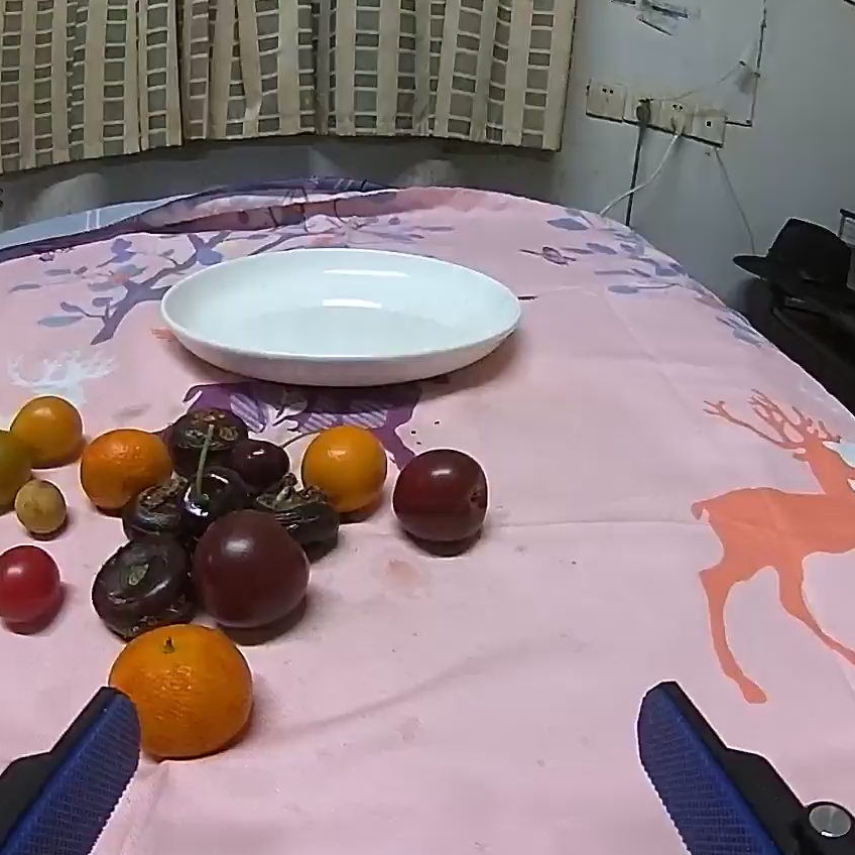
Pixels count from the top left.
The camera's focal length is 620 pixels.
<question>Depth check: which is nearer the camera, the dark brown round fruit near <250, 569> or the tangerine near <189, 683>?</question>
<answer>tangerine</answer>
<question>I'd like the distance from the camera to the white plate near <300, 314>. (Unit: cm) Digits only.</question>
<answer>46.2</answer>
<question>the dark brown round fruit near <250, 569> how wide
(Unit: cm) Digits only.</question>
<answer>3.9</answer>
